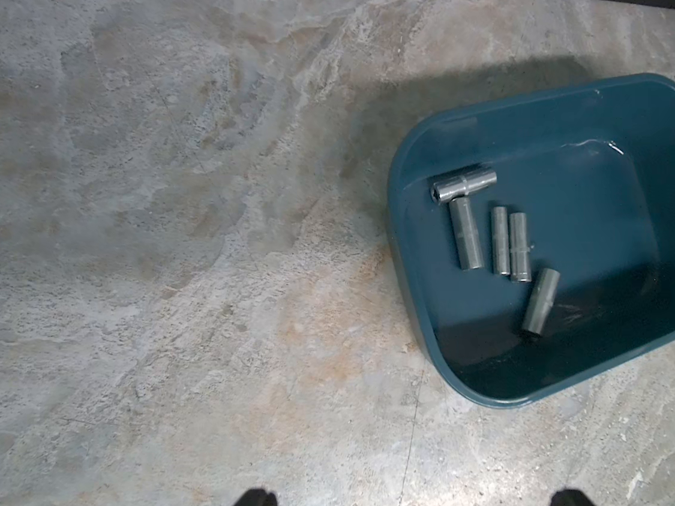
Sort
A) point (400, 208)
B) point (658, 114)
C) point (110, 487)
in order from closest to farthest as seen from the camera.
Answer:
point (400, 208) < point (110, 487) < point (658, 114)

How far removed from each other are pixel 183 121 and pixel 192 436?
0.593ft

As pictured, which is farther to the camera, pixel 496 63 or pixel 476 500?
pixel 496 63

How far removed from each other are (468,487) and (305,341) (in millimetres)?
148

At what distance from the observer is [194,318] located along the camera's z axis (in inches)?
10.38

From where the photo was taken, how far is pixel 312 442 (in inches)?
10.14

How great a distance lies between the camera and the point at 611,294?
0.943 feet

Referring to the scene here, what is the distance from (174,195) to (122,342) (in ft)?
0.283

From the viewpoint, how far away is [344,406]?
26.2 cm

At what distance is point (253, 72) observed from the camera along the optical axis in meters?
0.291

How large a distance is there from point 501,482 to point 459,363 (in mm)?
86

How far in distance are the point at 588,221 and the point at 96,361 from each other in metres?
0.348

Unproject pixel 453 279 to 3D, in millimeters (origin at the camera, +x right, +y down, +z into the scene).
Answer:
(84, 18, 280)

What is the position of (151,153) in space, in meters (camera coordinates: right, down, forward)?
(-0.109, -0.055, 0.277)

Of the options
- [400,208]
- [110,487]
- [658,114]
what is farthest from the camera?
[658,114]

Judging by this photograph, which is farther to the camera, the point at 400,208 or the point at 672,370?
the point at 672,370

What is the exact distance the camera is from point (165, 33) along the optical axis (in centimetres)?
28.9

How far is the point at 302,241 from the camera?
0.276 meters

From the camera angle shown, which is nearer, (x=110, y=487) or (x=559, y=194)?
(x=110, y=487)

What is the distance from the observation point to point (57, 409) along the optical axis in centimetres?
25.1

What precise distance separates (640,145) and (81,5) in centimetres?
39.8

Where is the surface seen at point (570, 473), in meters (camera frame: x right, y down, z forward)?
(0.173, 0.155, 0.266)

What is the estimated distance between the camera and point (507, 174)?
29.5 centimetres
